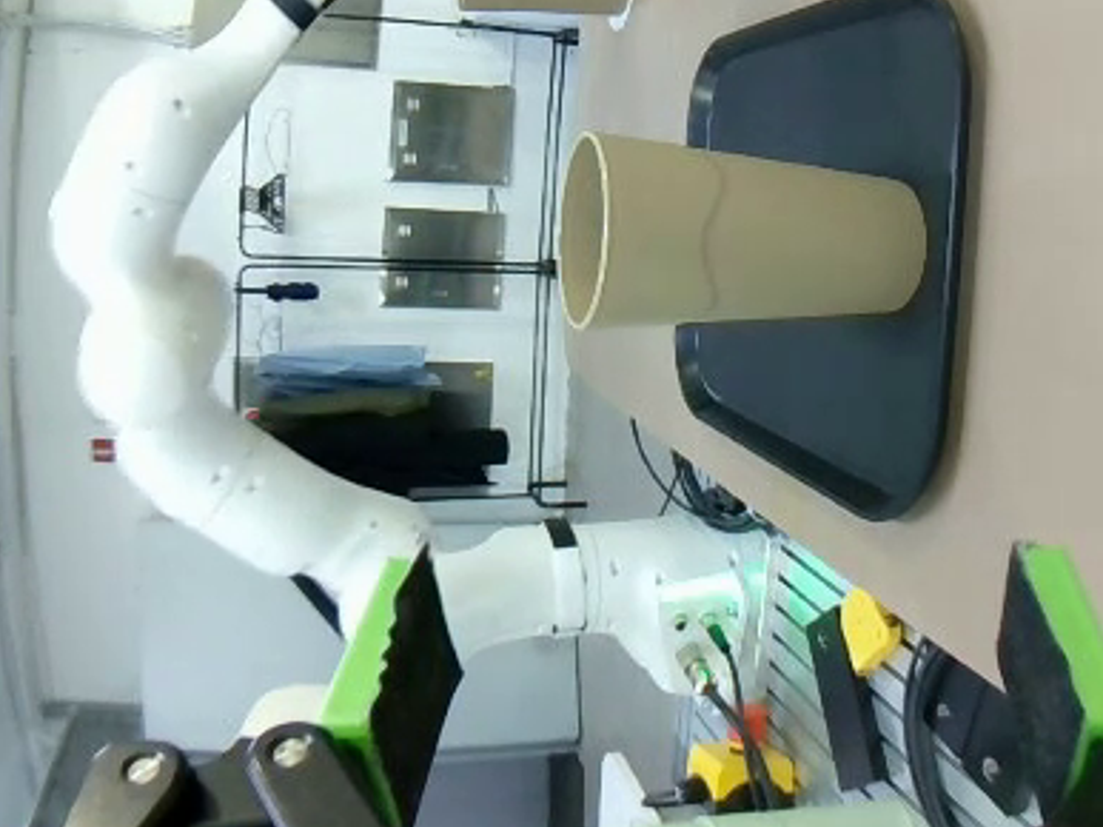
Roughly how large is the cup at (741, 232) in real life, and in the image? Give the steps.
Actual size ~ 17.0 cm
Edge pixels: (562, 232), (924, 232)
Apparent size = 924 - 562 = 362 px
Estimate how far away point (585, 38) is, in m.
1.093
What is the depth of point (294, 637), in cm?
399.4
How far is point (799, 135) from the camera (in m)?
0.603
